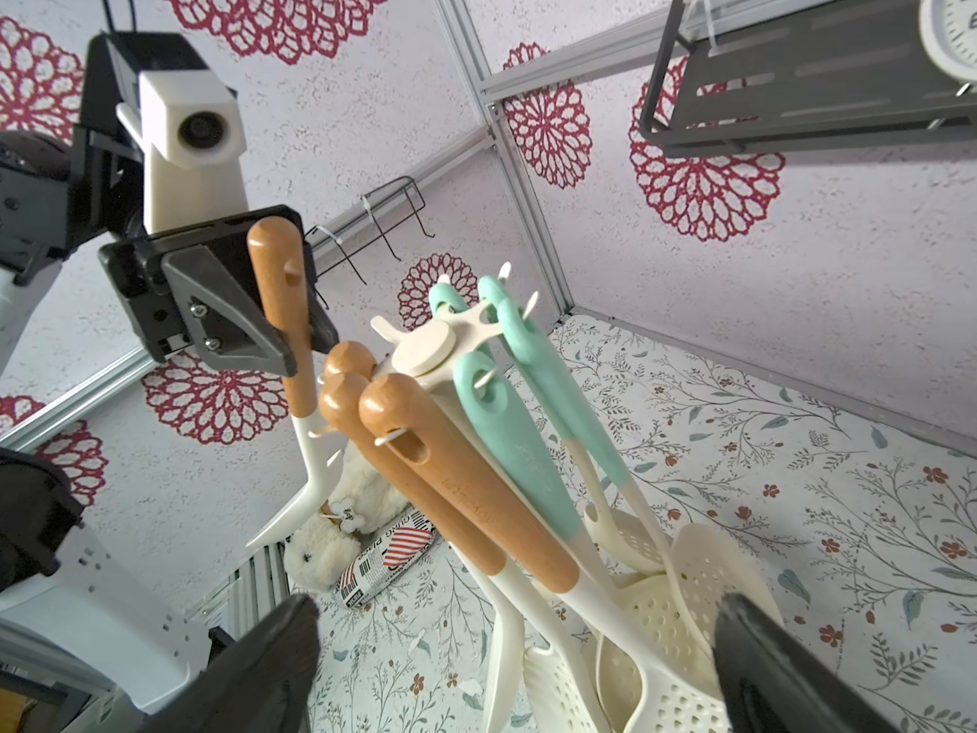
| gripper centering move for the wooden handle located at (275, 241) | left 10.4 cm; up 5.4 cm |
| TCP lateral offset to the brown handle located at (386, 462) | left 4.6 cm |
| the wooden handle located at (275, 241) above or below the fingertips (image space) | above |
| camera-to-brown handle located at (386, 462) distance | 14.9 cm |
